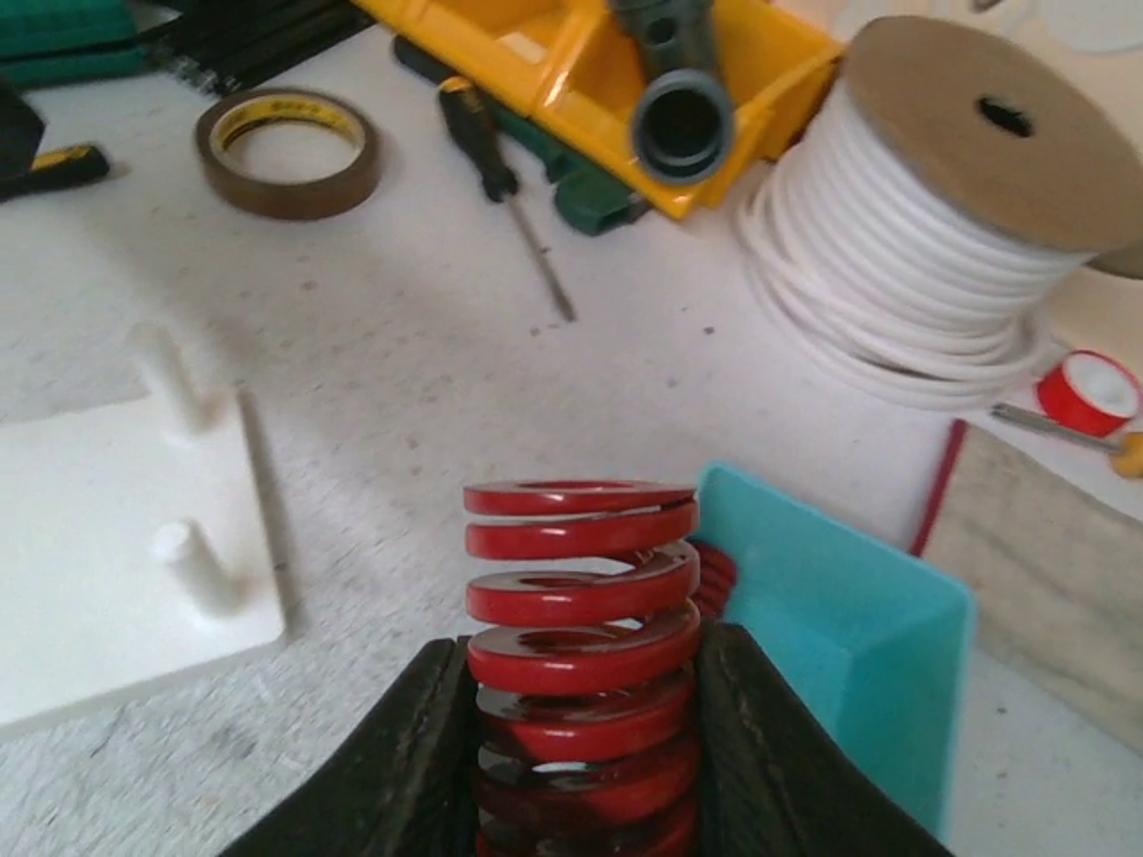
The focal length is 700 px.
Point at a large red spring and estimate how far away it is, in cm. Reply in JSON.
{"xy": [581, 616], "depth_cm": 8.2}
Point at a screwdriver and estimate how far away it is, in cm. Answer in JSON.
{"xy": [509, 197], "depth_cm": 41.5}
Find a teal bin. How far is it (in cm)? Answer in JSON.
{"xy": [840, 643], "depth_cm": 29.6}
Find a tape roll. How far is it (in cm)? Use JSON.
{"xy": [295, 152], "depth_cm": 41.2}
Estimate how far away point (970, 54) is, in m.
0.374
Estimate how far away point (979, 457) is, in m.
0.364
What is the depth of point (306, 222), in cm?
38.2
